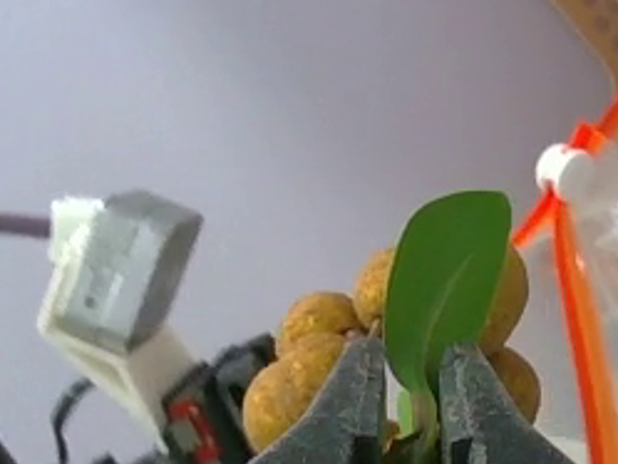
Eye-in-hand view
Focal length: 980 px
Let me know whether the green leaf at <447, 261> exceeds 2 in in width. no
